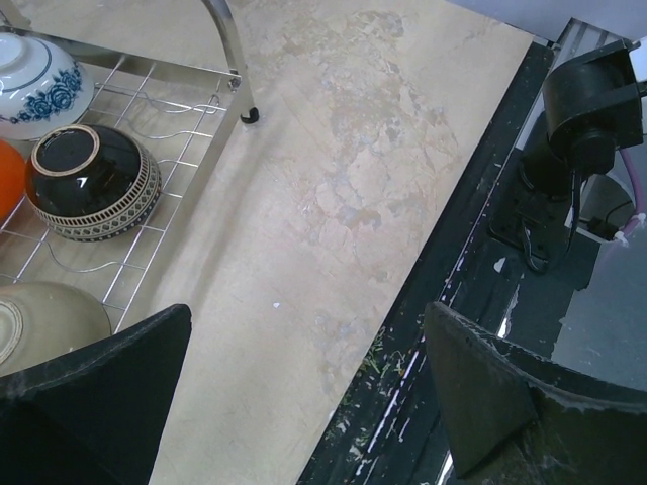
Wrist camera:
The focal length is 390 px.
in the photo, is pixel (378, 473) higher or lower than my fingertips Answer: Pixel (378, 473) is lower in the photo.
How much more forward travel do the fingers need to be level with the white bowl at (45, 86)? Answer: About 11 inches along the axis.
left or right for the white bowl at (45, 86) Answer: Left, that's it.
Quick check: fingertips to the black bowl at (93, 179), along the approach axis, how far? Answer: About 7 inches, forward only.
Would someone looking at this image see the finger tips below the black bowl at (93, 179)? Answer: Yes.
